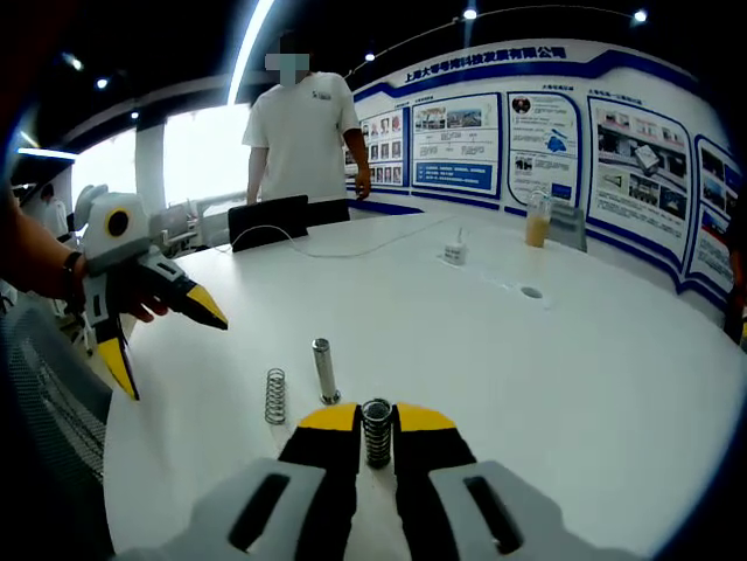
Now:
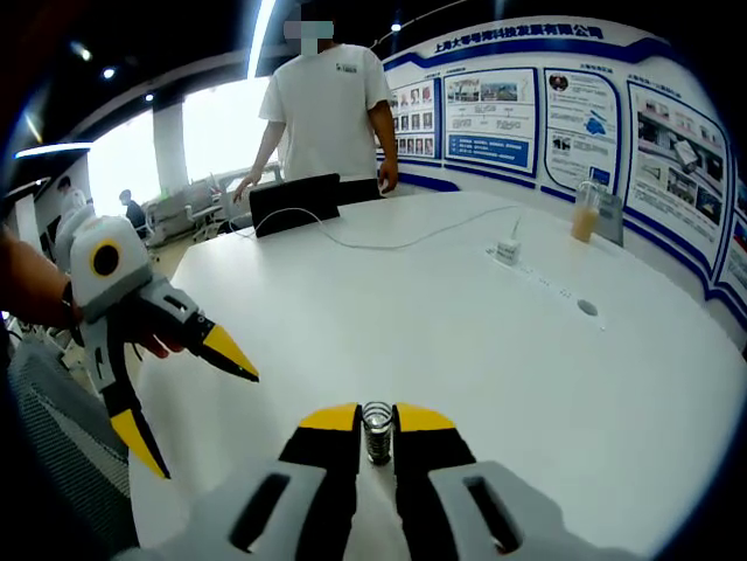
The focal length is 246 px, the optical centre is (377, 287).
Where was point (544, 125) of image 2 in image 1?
[507, 148]
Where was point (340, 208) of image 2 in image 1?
[309, 229]
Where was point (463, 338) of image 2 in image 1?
[408, 316]
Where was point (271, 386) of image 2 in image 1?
[243, 352]
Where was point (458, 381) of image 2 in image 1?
[401, 345]
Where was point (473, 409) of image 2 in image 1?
[415, 364]
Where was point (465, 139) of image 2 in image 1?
[431, 166]
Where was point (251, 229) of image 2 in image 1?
[228, 245]
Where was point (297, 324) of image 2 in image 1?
[267, 310]
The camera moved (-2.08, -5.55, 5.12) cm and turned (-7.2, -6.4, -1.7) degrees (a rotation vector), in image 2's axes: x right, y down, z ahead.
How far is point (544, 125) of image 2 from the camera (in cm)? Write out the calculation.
Same point in image 1: (507, 148)
Lens distortion: too large to triangulate
Depth ≈ 137.7 cm
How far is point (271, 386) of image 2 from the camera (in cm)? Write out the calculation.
Same point in image 1: (243, 352)
Lens distortion: too large to triangulate
Depth ≈ 20.1 cm
